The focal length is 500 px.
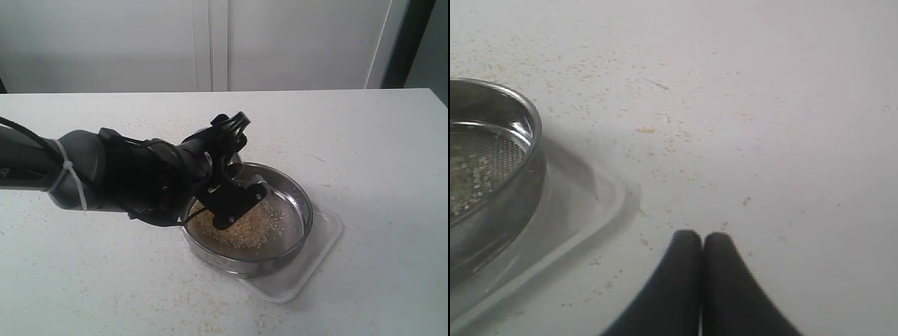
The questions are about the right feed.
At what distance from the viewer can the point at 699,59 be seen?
501 mm

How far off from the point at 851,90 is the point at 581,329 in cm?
30.2

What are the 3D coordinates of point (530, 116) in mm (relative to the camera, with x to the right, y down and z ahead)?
(-102, -38, 363)

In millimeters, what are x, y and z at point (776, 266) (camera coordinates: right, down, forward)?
(61, 59, 299)

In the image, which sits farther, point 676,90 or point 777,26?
point 777,26

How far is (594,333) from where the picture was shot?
10.96 inches

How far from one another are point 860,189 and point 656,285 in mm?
282

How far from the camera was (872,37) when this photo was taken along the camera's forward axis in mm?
507

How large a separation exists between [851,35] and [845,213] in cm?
26.4

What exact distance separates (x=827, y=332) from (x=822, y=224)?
7.7 cm

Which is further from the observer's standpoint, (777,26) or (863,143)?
(777,26)

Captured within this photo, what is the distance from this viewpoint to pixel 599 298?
0.295 metres

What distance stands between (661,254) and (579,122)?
16.9cm

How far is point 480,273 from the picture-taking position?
305 mm

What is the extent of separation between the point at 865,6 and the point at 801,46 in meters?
0.127

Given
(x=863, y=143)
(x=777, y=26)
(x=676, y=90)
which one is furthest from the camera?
(x=777, y=26)

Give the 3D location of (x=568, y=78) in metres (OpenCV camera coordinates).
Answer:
(-0.104, -0.088, 0.495)

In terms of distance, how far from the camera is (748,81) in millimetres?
462

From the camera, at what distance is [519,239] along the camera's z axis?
326mm

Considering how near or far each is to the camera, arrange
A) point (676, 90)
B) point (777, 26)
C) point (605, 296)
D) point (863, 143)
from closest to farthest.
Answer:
point (605, 296), point (863, 143), point (676, 90), point (777, 26)

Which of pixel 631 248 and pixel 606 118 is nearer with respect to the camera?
pixel 631 248

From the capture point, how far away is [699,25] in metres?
0.563

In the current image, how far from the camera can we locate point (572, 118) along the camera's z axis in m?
0.439
